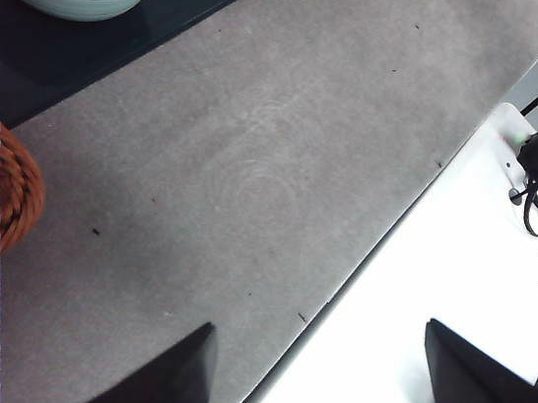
[INFO] horizontal and vertical gripper correction for the wicker basket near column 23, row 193: 16 cm left; 1 cm up
[INFO] jaw tips to the dark tray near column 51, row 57 forward along the approach axis: 23 cm
[INFO] forward TCP travel left to the bowl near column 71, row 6: 24 cm
[INFO] gripper lateral delta to the dark tray: 19 cm left
[INFO] up-down alignment to the dark tray, tool frame: 7 cm up
[INFO] Up or down in image to aim the fingers at the bowl: up
